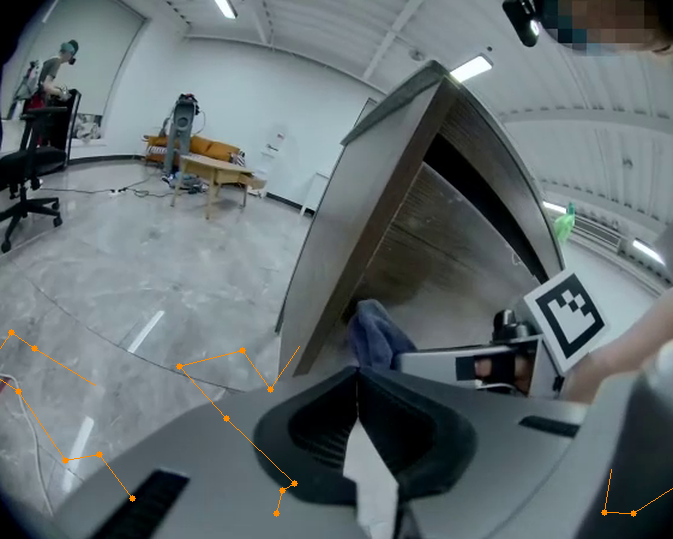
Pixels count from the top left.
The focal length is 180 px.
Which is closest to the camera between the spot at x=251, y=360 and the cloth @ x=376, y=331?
the cloth @ x=376, y=331

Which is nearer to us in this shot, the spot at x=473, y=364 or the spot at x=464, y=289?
the spot at x=473, y=364

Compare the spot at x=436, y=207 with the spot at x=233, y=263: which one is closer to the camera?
the spot at x=436, y=207

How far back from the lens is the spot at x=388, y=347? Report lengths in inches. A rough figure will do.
6 inches

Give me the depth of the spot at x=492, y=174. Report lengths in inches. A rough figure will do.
6 inches

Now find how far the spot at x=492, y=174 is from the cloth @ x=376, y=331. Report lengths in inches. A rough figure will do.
8 inches

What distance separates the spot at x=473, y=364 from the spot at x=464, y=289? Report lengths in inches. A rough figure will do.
5 inches

